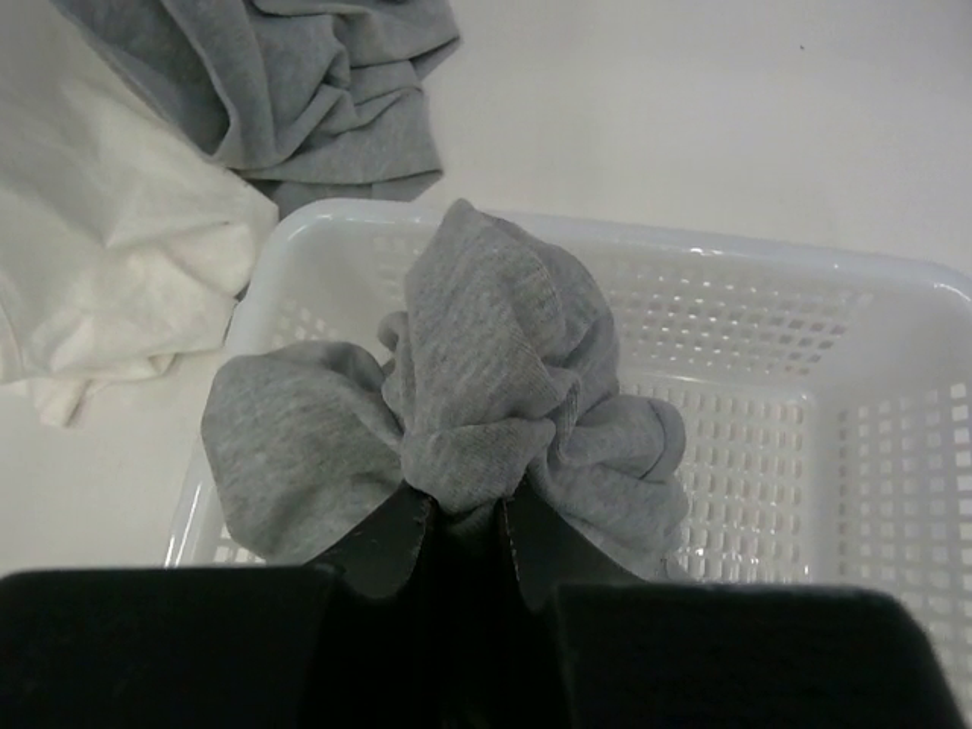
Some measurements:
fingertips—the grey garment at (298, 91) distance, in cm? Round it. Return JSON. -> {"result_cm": 33}
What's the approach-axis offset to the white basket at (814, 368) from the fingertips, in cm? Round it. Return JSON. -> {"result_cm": 13}
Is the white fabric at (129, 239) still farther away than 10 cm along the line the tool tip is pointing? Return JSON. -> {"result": true}
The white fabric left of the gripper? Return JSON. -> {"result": true}
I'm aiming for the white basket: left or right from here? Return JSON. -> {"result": "right"}
